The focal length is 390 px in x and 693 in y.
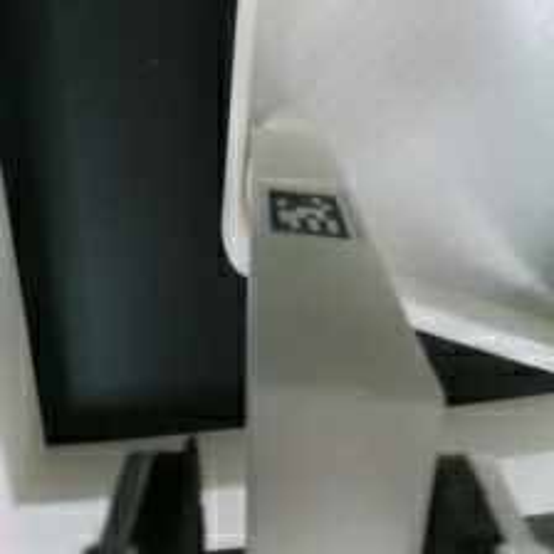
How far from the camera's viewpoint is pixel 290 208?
106 millimetres

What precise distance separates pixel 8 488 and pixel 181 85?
0.457 ft

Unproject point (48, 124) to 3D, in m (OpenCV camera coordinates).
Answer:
(-0.112, -0.040, 0.188)

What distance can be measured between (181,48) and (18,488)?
0.148m

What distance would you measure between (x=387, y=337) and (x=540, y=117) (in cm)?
16.4

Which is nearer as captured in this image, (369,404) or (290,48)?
(369,404)

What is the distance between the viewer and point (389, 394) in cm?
6.2

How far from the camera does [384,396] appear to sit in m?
0.062

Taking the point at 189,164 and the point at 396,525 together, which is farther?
the point at 189,164

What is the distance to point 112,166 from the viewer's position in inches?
7.57

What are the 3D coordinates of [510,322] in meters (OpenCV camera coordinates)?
(0.111, 0.014, 0.190)

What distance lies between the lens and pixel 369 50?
18.2 cm

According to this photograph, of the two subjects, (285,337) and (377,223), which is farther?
(377,223)

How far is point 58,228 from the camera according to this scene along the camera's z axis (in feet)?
0.648

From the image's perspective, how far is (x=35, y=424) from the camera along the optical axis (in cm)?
21.2

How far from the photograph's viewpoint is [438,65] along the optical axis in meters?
0.183

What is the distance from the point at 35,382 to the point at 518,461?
251 mm

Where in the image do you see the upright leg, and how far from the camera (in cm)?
(322,372), 6.3 cm
